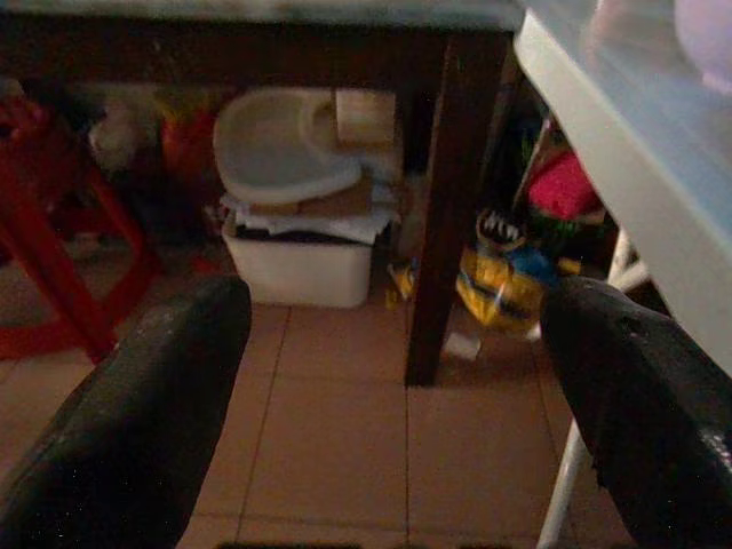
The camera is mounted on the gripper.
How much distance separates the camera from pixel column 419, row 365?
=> About 34 in.
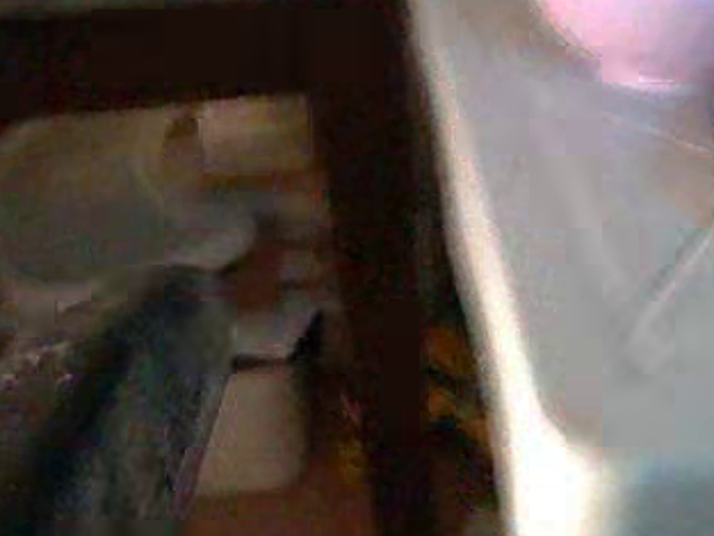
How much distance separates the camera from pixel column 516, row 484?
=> About 9 in.
